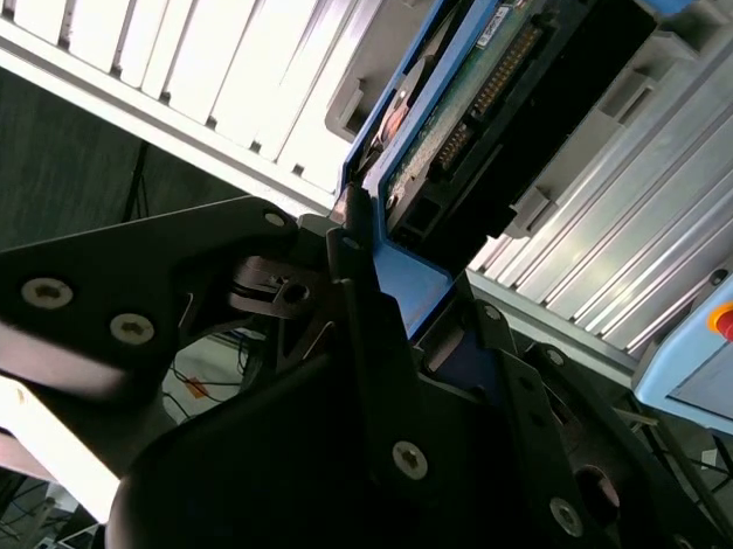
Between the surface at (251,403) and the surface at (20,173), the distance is 154.2 centimetres.
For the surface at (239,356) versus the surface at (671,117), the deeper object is the surface at (239,356).
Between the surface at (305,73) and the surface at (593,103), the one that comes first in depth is the surface at (593,103).
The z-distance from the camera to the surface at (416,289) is 13.4 centimetres.
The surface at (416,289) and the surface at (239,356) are 133.3 centimetres apart.
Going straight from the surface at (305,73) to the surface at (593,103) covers 29.1 centimetres.
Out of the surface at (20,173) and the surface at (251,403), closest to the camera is the surface at (251,403).
